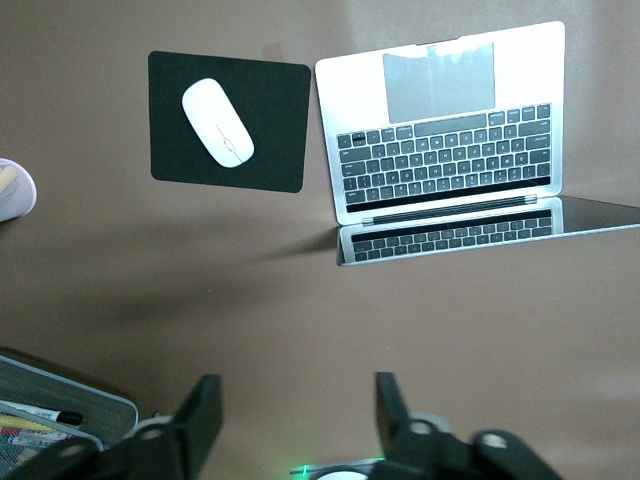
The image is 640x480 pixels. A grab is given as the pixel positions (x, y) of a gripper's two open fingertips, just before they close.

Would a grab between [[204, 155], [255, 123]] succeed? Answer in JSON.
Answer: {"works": true}

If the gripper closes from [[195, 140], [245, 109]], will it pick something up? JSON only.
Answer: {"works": true}

